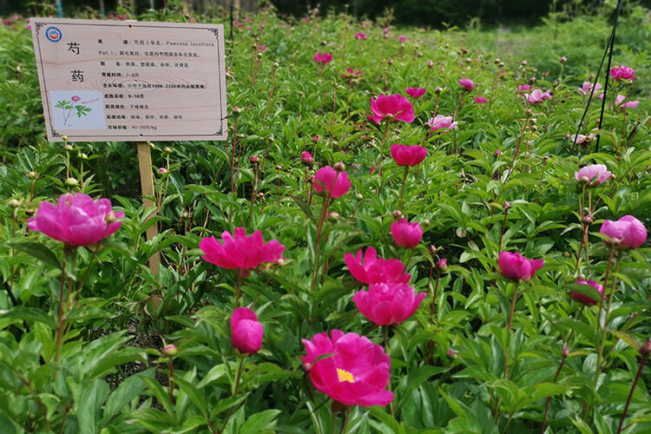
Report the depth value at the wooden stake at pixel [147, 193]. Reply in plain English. Somewhere near 148 cm.
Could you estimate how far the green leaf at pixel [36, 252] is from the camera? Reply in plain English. The camera is 86 cm from the green leaf at pixel [36, 252].
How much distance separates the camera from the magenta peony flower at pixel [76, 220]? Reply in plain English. I'd say 83 cm.
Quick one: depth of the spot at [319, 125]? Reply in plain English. 203 cm from the camera.
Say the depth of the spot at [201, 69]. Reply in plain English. Somewhere near 148 cm.
